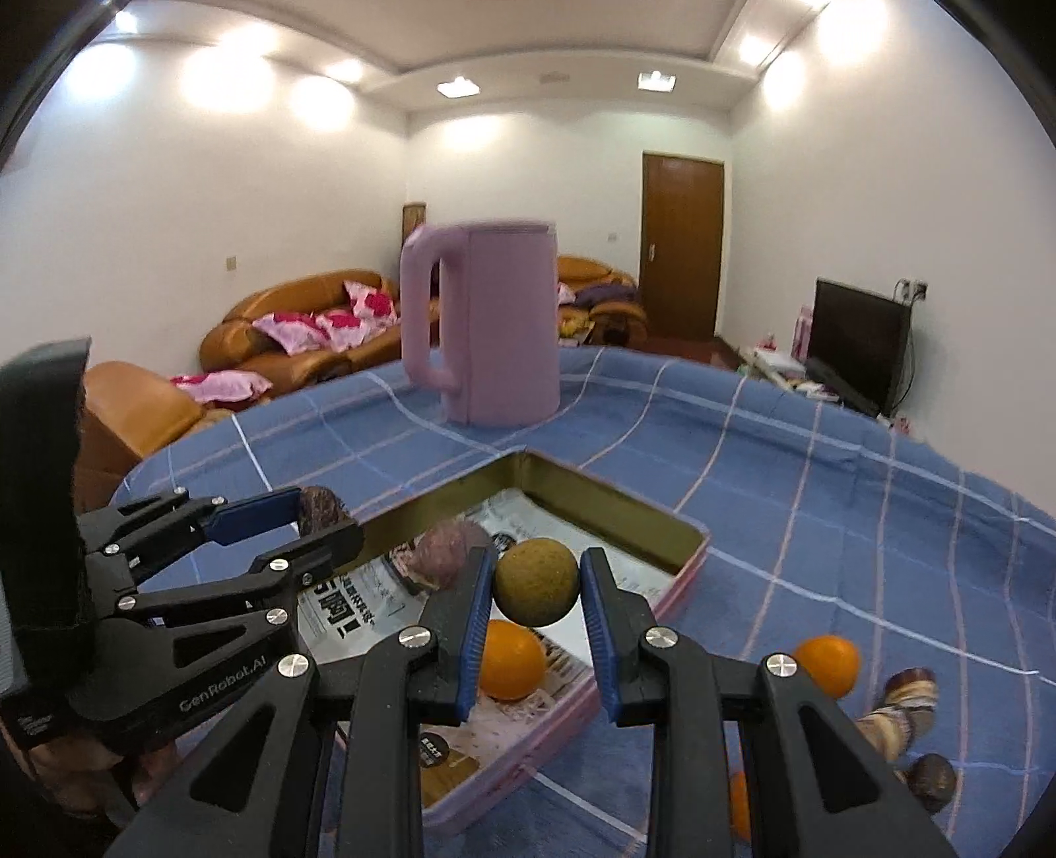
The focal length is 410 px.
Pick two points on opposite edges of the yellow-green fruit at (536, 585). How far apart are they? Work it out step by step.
Actual size ≈ 2.6 cm
Edge pixels: (536, 538), (536, 627)
Size in pixels = 627 − 538 = 89 px
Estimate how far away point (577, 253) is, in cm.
389.0
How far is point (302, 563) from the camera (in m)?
0.133
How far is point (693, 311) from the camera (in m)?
3.983
